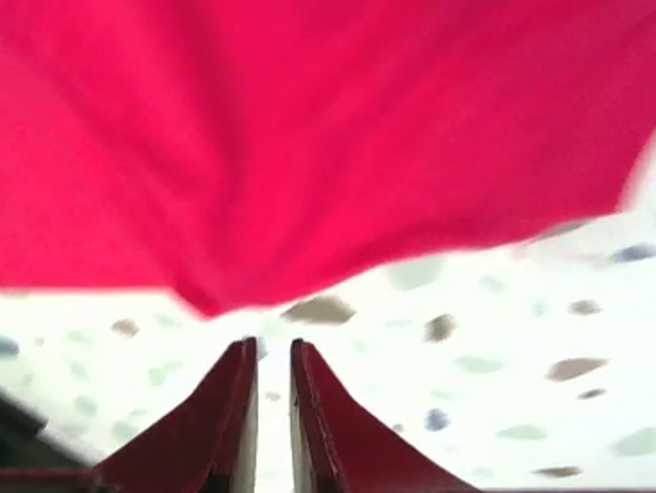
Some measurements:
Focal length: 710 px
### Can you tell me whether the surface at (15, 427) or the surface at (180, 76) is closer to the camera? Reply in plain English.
The surface at (180, 76) is nearer the lens.

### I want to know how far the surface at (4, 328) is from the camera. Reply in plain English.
Roughly 0.293 m.

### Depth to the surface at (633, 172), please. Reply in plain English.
About 0.219 m from the camera.

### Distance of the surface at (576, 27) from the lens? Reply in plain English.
Its depth is about 0.191 m.

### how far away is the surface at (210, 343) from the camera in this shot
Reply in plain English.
The depth is 0.287 m.

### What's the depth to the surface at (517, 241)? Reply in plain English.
Around 0.239 m.

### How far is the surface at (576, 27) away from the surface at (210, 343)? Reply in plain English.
About 0.178 m.

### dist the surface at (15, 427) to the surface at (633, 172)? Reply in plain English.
It comes to 0.291 m.

